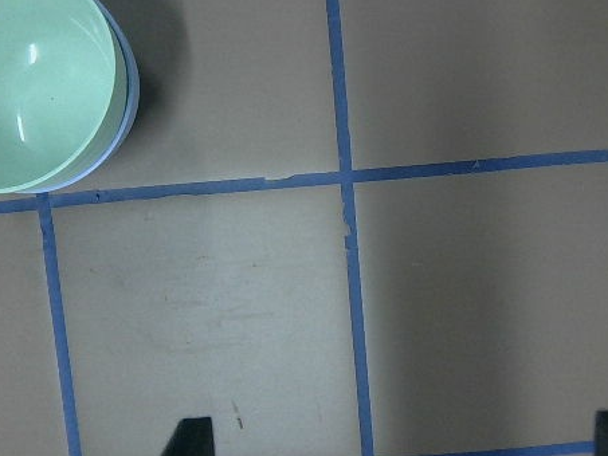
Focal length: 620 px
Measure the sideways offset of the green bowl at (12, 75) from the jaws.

269 millimetres to the left

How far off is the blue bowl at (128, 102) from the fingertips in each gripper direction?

166 millimetres to the left, then 99 millimetres up, then 278 millimetres forward

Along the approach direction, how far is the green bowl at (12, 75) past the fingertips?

~323 millimetres

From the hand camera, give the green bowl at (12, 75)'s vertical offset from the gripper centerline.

122 millimetres up

